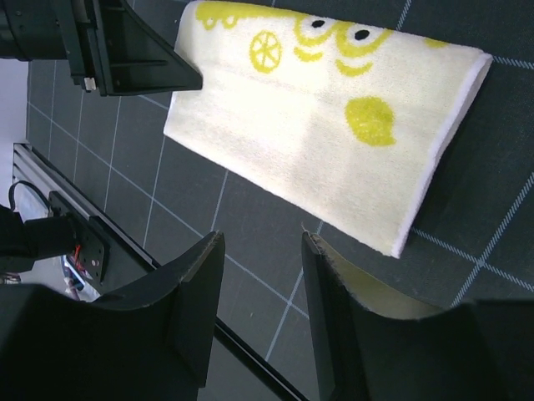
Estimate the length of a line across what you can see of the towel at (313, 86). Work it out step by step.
True size: about 12.9 cm
Edge pixels: (265, 188), (344, 22)
Size in pixels = sqrt((344 - 265)^2 + (188 - 22)^2) = 184 px
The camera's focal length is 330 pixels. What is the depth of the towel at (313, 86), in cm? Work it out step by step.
Distance = focal length * true size / size in pixels = 330 * 12.9 / 184 = 23.1 cm
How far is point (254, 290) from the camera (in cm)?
30.8
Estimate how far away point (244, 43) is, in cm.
25.8
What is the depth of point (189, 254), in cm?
11.0
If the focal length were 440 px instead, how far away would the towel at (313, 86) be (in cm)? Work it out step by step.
Distance = focal length * true size / size in pixels = 440 * 12.9 / 184 = 30.8 cm
